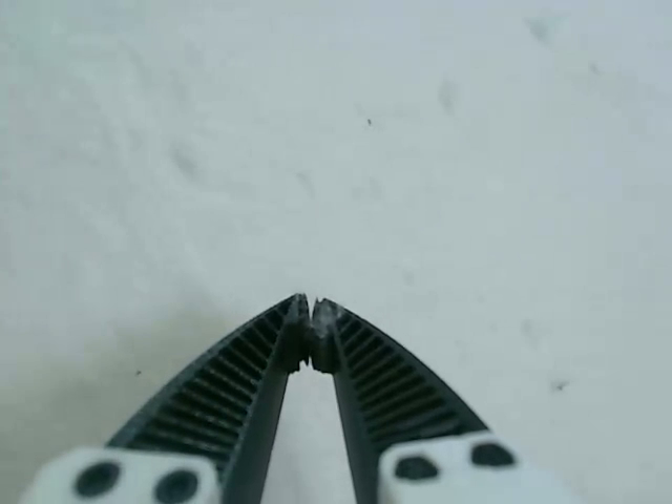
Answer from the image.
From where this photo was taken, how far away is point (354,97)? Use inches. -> Depth: 6.8 inches.
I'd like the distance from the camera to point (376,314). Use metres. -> It's roughly 0.156 metres from the lens.
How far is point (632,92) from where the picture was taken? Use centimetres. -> 19.9 centimetres.
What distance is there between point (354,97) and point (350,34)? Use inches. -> ~1.0 inches
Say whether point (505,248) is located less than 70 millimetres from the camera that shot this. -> Nope
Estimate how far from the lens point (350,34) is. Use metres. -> The depth is 0.178 metres.
